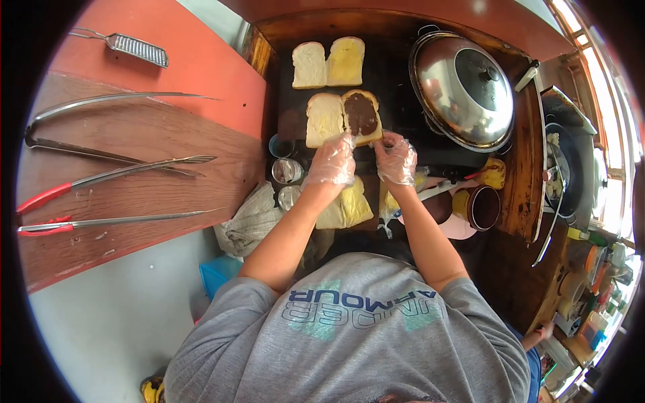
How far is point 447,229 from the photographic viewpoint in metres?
0.612

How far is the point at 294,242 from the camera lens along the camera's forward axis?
360 mm

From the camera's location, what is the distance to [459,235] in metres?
0.620

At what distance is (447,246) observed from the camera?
0.368m

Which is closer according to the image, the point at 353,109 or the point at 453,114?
the point at 453,114

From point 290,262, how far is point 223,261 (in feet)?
0.947

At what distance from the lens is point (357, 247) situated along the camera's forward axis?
1.920ft

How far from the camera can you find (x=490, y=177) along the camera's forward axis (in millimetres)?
555

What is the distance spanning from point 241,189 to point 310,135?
21.7cm

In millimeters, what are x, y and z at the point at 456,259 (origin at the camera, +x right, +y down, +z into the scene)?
(247, 102, 354)

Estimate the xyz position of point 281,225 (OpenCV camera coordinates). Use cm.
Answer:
(-9.2, 3.1, 36.1)

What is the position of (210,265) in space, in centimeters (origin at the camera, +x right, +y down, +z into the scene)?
(-34.8, 16.3, 49.4)

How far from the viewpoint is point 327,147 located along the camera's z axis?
37.1 centimetres

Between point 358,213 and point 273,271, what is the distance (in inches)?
14.12

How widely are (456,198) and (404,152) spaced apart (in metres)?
0.303

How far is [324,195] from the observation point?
13.96 inches

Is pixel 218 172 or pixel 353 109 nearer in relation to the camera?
pixel 218 172

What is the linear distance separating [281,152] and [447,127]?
50.5 cm

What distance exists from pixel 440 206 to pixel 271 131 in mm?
578

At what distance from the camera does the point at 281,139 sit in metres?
0.511
